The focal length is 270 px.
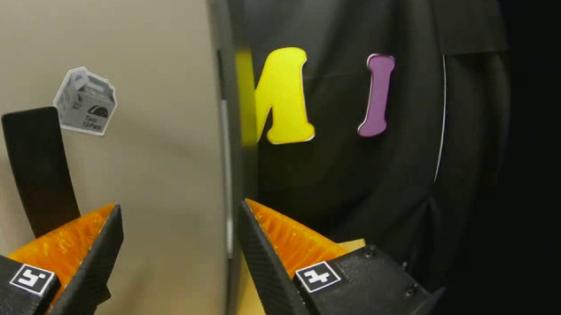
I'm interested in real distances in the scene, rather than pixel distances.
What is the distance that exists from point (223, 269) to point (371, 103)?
69.0 centimetres

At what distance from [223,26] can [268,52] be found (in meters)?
0.52

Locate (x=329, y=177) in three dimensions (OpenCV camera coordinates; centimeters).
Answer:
(17.5, 8.1, 91.3)

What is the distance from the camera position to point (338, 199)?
953 millimetres

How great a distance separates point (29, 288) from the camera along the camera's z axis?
0.143ft

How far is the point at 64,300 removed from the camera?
0.171 feet

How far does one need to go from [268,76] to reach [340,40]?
0.889ft

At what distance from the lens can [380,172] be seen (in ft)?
2.98

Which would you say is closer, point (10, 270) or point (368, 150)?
point (10, 270)

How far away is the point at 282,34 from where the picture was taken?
0.72 metres

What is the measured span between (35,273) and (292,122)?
803 mm

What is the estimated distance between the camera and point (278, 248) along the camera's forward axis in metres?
0.11

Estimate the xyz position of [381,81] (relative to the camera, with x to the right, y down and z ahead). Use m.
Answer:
(0.352, -0.242, 0.781)

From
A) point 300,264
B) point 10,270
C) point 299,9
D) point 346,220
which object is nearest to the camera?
point 10,270

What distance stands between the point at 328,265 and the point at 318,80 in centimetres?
75.5

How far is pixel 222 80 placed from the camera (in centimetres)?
27.9

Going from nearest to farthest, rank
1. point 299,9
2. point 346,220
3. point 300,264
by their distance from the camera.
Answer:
point 300,264 < point 299,9 < point 346,220

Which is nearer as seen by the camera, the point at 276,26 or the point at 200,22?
the point at 200,22

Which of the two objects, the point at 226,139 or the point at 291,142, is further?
the point at 291,142

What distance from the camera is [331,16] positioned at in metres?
0.70

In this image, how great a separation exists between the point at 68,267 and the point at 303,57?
0.79 meters

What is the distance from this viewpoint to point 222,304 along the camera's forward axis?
405mm

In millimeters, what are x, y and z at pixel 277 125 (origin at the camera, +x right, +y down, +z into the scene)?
(-8, -112, 832)
